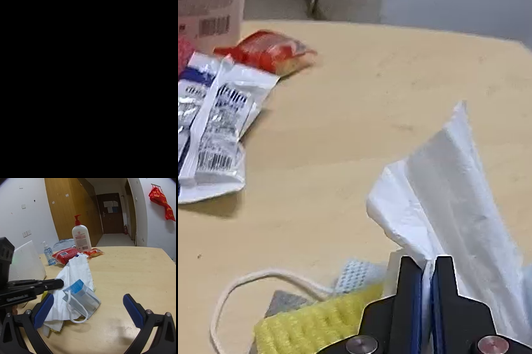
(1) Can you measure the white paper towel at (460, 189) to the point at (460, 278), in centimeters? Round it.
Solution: Approximately 3 cm
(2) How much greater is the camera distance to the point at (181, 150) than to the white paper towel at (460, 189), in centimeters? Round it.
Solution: Approximately 8 cm
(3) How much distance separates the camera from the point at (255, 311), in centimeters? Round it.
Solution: Approximately 17 cm
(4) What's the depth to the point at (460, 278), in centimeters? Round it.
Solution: Approximately 13 cm
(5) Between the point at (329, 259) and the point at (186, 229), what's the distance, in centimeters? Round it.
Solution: Approximately 8 cm
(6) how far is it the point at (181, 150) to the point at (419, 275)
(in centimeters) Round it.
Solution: Approximately 17 cm
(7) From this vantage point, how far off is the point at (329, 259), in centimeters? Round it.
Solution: Approximately 20 cm
